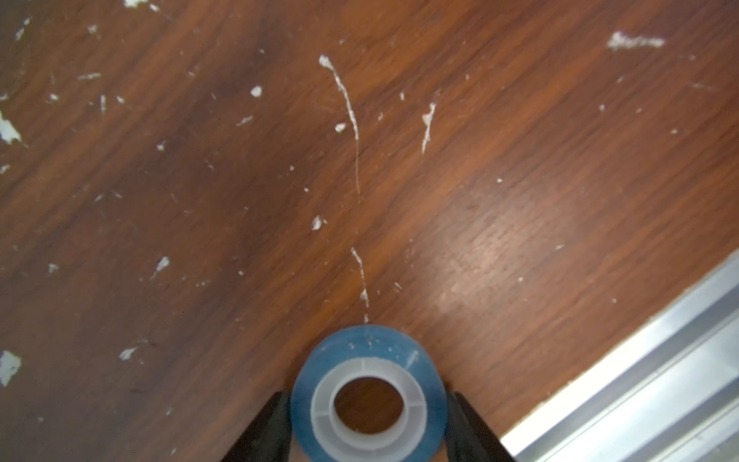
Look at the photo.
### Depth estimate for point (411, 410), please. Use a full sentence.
Seen from the camera, point (411, 410) lies at a depth of 87 mm.

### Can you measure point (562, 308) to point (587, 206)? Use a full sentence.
distance from point (562, 308) to point (587, 206) is roughly 34 mm

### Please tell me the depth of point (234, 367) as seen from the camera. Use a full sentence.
In camera coordinates, point (234, 367) has a depth of 93 mm.

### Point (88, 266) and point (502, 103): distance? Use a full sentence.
A straight line from point (88, 266) to point (502, 103) would be 148 mm long.

